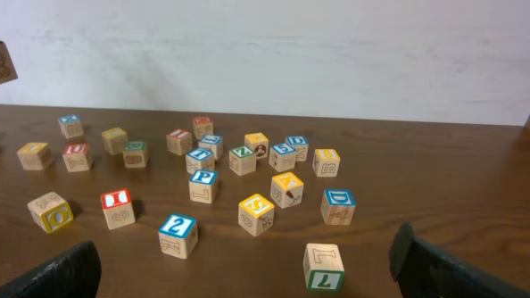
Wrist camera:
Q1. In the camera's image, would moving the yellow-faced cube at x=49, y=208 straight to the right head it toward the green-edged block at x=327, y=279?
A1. yes

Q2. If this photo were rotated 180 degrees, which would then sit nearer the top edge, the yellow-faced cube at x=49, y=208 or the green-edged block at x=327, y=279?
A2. the green-edged block

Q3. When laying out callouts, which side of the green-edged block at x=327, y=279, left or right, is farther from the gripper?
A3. right

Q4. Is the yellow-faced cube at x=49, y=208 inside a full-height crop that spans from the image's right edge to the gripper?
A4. no

